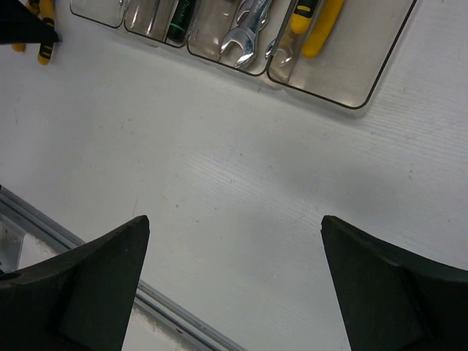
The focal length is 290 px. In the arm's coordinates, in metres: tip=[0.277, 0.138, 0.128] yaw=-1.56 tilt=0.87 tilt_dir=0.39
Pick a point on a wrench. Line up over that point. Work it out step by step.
Wrench: pixel (244, 33)
Spot straight below the gripper: (294, 194)
Offset right in the picture ≈ -0.047 m
Offset up in the picture ≈ 0.159 m
Picture right, in the arm's axes = (cos(yaw), sin(yaw)) = (cos(-1.56), sin(-1.56)) = (0.011, -1.000)
Picture up, in the arm's axes = (-sin(yaw), cos(yaw)) = (1.000, 0.011)
Move = offset right × picture right + offset up × picture up = -0.047 × (0.011, -1.000) + 0.159 × (1.000, 0.011) = (0.158, 0.049) m
Target = tip + move = (0.277, 0.138) + (0.158, 0.049) = (0.435, 0.187) m
Length of the move = √(0.158² + 0.049²) = 0.165 m
Already lined up (within 0.02 m)? 0.165 ≥ 0.02, so no
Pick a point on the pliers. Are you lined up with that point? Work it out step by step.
Pliers: pixel (44, 58)
Spot straight below the gripper: (294, 194)
Offset right in the picture ≈ -0.341 m
Offset up in the picture ≈ 0.178 m
Picture right, in the arm's axes = (cos(yaw), sin(yaw)) = (cos(-1.56), sin(-1.56)) = (0.011, -1.000)
Picture up, in the arm's axes = (-sin(yaw), cos(yaw)) = (1.000, 0.011)
Move = offset right × picture right + offset up × picture up = -0.341 × (0.011, -1.000) + 0.178 × (1.000, 0.011) = (0.174, 0.343) m
Target = tip + move = (0.277, 0.138) + (0.174, 0.343) = (0.451, 0.481) m
Length of the move = √(0.174² + 0.343²) = 0.385 m
Lined up (within 0.02 m)? 0.385 ≥ 0.02, so no
